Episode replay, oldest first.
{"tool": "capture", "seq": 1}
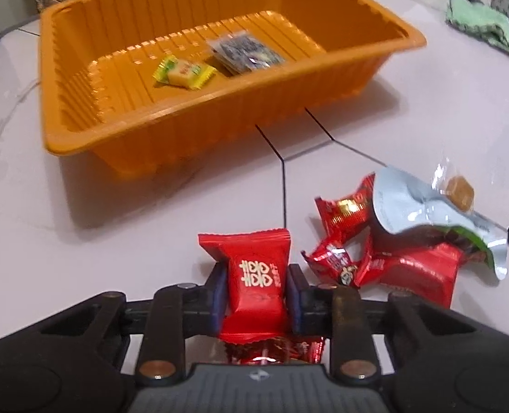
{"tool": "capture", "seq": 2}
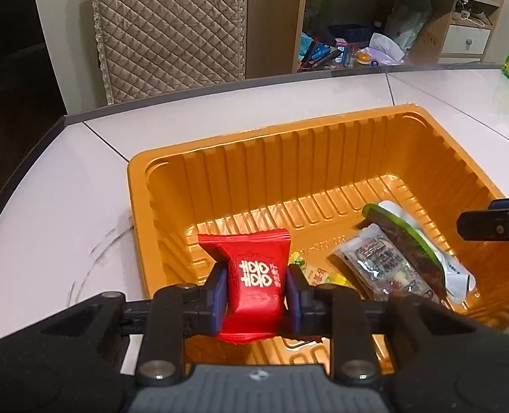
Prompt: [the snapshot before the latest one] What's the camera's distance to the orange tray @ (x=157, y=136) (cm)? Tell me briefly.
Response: Depth: 19.8 centimeters.

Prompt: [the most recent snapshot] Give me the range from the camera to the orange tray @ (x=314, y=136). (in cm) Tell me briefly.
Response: Around 27.5 centimeters.

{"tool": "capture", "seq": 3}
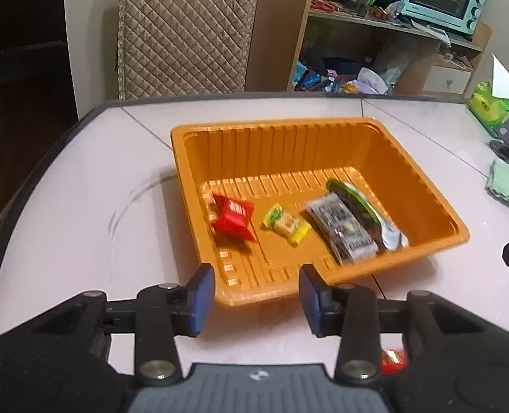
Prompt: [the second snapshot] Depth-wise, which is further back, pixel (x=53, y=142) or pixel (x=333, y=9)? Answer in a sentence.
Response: Pixel (x=333, y=9), it's more distant.

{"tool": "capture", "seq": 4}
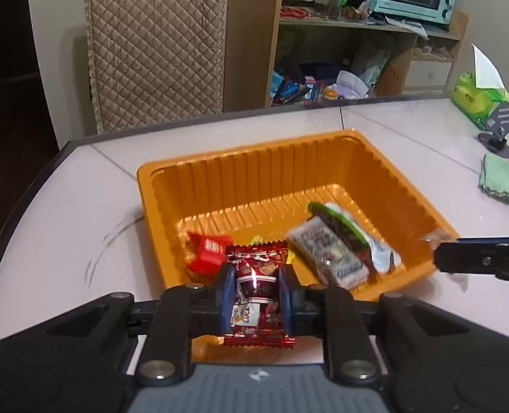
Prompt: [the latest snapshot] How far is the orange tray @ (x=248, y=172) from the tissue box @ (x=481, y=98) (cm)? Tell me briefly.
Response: approx 58.3 centimeters

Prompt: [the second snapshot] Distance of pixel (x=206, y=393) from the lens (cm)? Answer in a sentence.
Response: It's roughly 5.6 centimeters from the lens.

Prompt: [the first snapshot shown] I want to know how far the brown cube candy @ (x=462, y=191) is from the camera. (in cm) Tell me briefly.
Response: About 20.4 centimeters from the camera.

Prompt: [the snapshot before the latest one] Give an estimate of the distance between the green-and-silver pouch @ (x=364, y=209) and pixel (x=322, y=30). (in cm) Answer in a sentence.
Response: I get 122.2 centimeters.

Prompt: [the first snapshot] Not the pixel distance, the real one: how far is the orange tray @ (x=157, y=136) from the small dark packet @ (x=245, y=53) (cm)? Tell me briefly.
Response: Roughly 11.6 centimeters.

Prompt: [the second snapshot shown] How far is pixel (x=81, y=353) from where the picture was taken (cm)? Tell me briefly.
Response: Approximately 6.2 centimeters.

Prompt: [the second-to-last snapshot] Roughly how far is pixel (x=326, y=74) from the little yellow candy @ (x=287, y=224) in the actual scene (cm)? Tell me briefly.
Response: About 101.3 centimeters apart.

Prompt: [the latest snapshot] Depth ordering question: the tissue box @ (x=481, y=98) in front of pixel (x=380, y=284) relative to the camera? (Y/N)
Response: N

